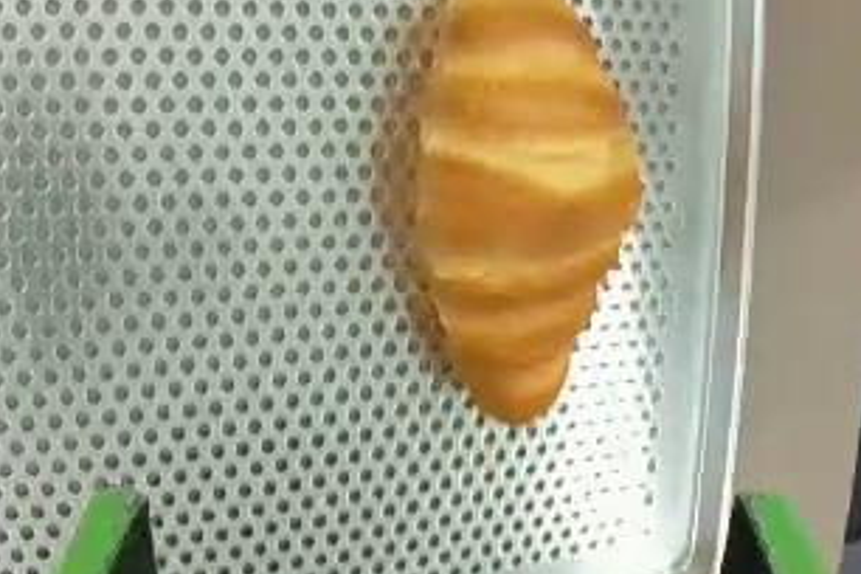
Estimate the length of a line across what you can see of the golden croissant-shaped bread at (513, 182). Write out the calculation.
Real span ≈ 6.6 cm
Edges: (415, 182), (640, 182)
Span in pixels = 640 - 415 = 225 px
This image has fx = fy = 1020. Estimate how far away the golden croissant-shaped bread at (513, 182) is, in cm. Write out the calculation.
Distance from the camera = focal length × real span / span in pixels = 1020 × 6.6 / 225 = 29.9 cm
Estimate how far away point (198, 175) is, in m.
0.291
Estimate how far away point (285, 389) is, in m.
0.311
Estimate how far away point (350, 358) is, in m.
0.317
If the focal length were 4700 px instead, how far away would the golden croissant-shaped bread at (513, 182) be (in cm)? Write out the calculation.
Distance from the camera = focal length × real span / span in pixels = 4700 × 6.6 / 225 = 137.9 cm
